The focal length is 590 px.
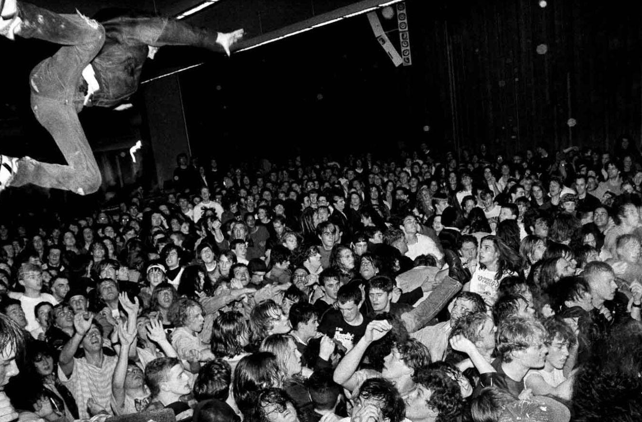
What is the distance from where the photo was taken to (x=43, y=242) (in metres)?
7.66

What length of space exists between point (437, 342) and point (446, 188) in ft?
18.5

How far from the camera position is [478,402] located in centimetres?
238

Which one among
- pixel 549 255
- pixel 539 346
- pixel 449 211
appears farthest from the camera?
pixel 449 211

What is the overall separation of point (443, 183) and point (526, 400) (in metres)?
7.35

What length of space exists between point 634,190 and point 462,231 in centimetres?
251

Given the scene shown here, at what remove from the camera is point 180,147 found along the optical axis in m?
16.1

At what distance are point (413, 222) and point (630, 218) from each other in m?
1.84

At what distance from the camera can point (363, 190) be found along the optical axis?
944 centimetres

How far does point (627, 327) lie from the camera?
10.9ft

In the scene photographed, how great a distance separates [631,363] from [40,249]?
265 inches

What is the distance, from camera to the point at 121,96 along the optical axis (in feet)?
11.2

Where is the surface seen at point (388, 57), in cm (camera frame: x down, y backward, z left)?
(-433, -1676, -191)

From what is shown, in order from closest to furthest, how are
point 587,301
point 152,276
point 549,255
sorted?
point 587,301, point 549,255, point 152,276

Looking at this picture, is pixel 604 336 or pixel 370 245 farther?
pixel 370 245

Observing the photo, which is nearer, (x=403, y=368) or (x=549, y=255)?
(x=403, y=368)

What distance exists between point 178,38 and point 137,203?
28.0 feet

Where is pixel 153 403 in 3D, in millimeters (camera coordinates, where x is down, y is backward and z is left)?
(1032, -3157, 895)

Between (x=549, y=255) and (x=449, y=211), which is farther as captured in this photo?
(x=449, y=211)

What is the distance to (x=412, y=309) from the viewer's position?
3964 mm

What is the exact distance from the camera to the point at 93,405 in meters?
3.66

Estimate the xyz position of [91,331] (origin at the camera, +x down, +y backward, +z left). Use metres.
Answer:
(0.77, -3.77, 1.45)

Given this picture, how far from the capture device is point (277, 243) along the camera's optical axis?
21.0 ft
